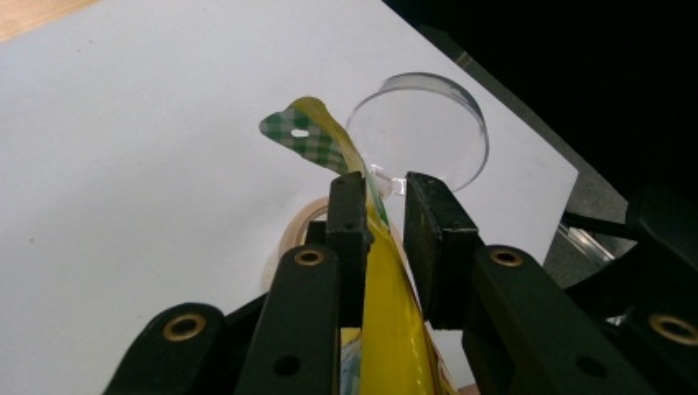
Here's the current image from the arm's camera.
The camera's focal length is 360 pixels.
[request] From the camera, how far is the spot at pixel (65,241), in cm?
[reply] Around 25.0 cm.
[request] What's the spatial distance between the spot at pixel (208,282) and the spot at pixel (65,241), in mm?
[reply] Around 101 mm.
